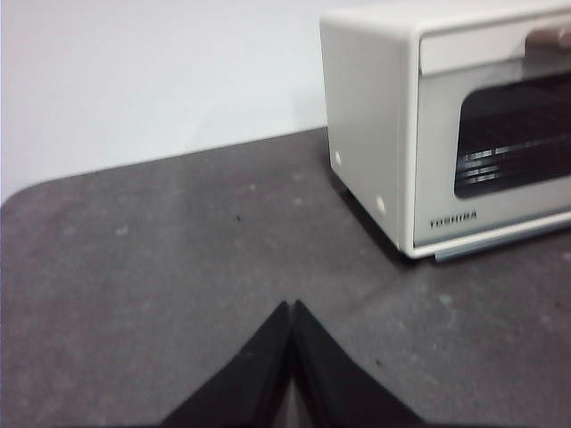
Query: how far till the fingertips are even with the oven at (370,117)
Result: 241 millimetres
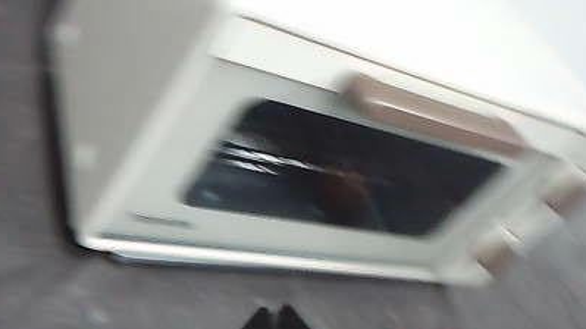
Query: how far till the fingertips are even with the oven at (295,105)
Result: 236 millimetres
